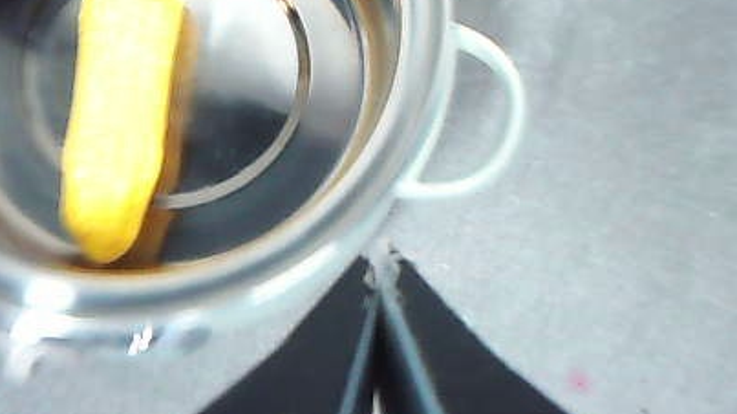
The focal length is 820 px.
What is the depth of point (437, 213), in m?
0.44
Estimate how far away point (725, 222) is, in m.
0.45
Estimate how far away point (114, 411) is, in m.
0.40
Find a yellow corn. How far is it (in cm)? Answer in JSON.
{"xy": [130, 4], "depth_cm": 33.9}
